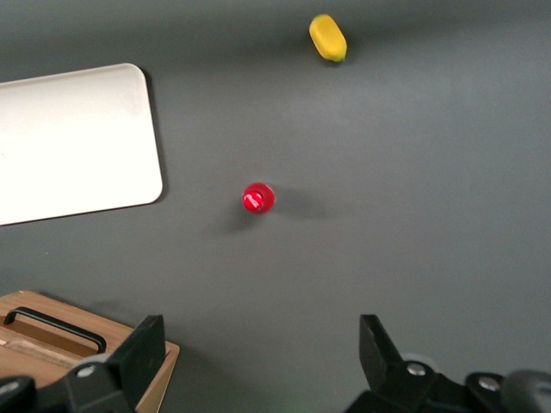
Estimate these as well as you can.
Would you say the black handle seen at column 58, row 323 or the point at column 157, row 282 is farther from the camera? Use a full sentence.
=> When the black handle seen at column 58, row 323 and the point at column 157, row 282 are compared by camera distance, the farther is the point at column 157, row 282.
